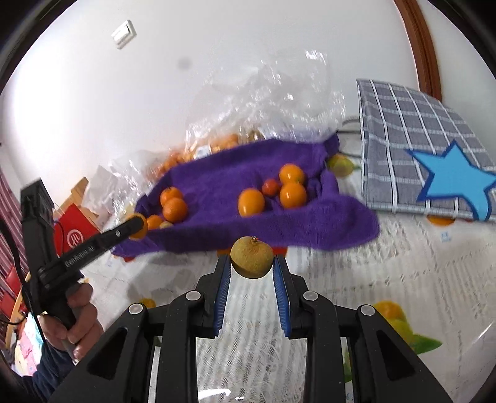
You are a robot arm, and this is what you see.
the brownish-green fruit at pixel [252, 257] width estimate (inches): 1.1
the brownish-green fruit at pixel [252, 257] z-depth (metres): 0.111
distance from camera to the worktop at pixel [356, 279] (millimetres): 136
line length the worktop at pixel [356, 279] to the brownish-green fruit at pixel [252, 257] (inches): 3.8
